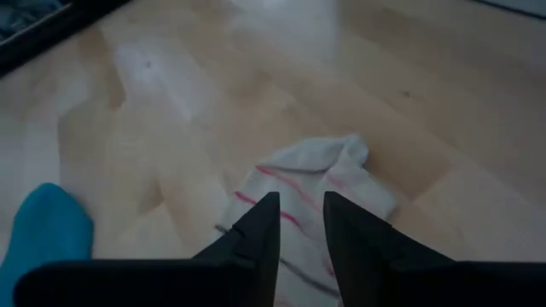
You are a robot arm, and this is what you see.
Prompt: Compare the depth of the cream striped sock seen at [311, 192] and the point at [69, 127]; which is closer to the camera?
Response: cream striped sock seen at [311, 192]

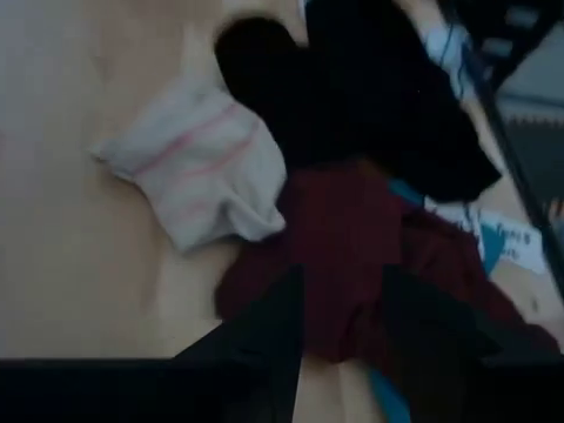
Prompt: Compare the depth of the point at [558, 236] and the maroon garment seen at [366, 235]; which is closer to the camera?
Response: maroon garment seen at [366, 235]

